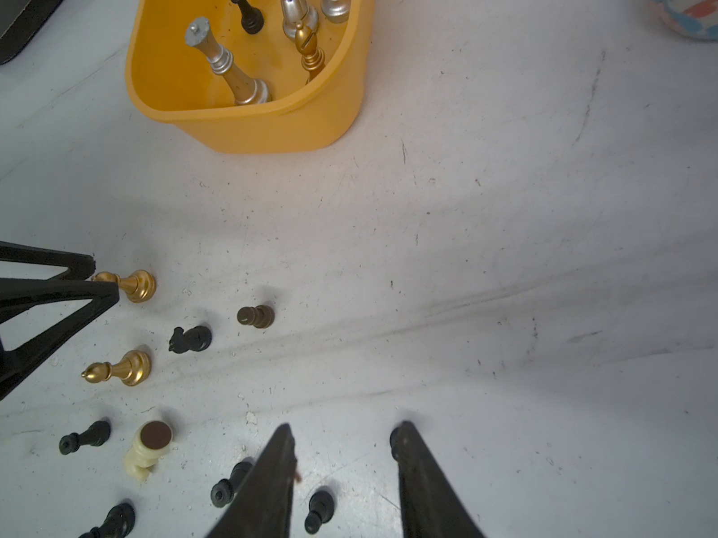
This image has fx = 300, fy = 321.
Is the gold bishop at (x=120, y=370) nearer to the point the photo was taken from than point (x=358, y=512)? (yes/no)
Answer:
no
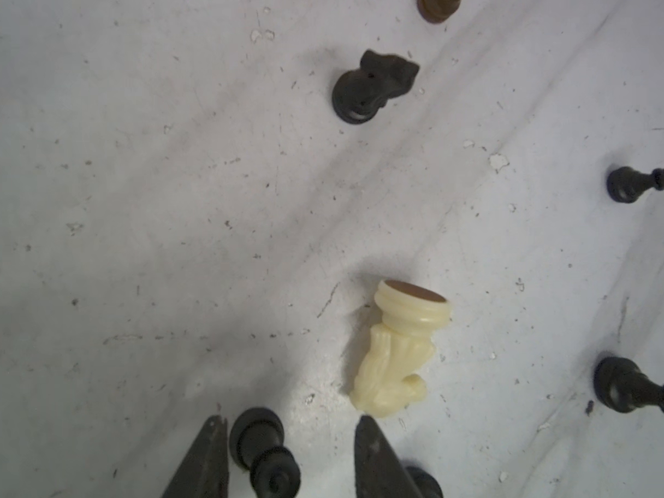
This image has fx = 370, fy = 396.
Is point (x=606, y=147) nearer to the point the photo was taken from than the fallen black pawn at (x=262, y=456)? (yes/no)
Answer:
no
